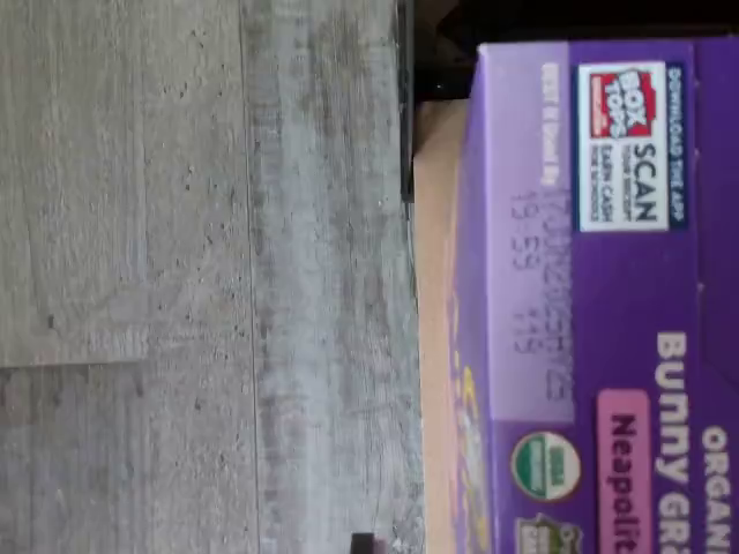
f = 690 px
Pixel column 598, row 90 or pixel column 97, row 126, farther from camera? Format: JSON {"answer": "pixel column 97, row 126"}
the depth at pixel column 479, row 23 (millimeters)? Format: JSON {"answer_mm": 246}
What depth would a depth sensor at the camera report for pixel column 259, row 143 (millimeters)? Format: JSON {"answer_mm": 385}
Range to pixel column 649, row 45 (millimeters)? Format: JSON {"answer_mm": 104}
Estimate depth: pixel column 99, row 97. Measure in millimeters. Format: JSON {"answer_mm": 388}
